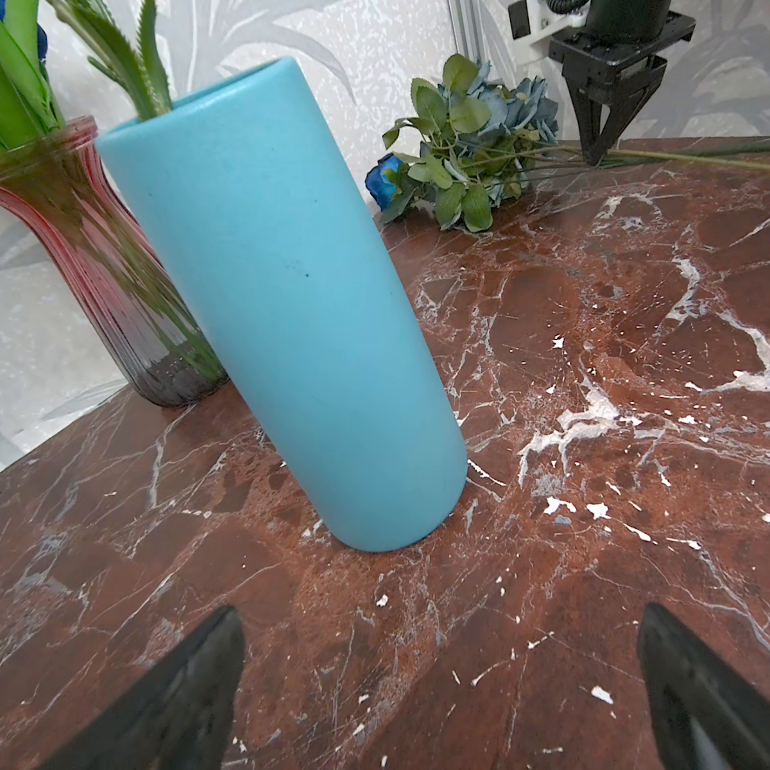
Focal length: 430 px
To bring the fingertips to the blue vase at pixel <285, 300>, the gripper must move 2.2 in to the left, 1.6 in up and 3.7 in forward.
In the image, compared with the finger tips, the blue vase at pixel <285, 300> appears higher.
